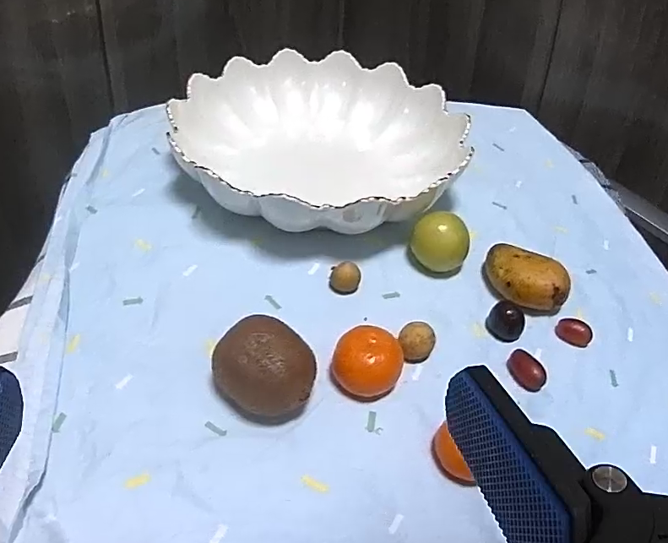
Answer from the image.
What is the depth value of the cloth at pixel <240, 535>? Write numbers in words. twenty-five centimetres
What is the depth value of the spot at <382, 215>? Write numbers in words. thirty-nine centimetres
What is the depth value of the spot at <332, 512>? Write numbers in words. twenty-seven centimetres
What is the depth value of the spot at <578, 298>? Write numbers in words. forty centimetres
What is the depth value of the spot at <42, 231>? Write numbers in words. sixty-four centimetres
